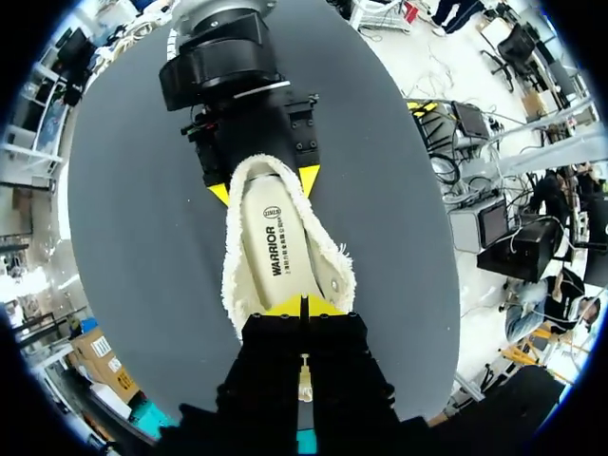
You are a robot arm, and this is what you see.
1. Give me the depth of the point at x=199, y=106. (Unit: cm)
Around 20.8 centimeters.
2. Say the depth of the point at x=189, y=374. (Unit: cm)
Around 22.2 centimeters.
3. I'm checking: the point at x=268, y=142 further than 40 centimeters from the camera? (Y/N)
N.
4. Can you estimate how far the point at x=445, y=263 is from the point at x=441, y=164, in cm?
Around 94.0 centimeters.
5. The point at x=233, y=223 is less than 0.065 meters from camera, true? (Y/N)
N.
